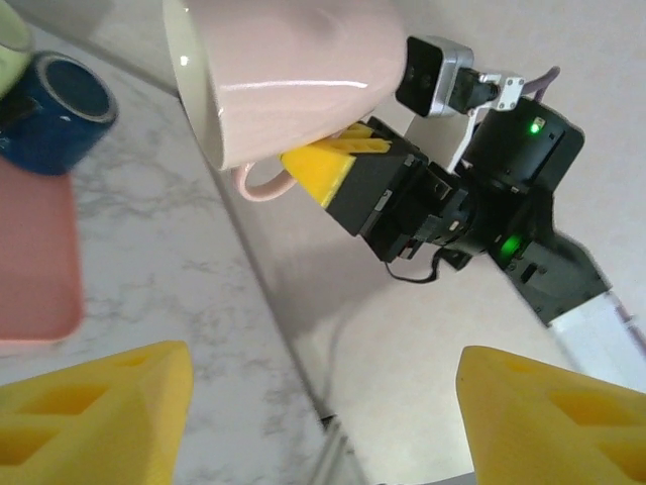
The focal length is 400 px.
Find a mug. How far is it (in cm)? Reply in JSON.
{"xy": [293, 71], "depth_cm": 16.1}
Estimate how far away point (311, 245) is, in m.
0.793
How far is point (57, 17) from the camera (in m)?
0.536
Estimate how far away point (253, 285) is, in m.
0.723
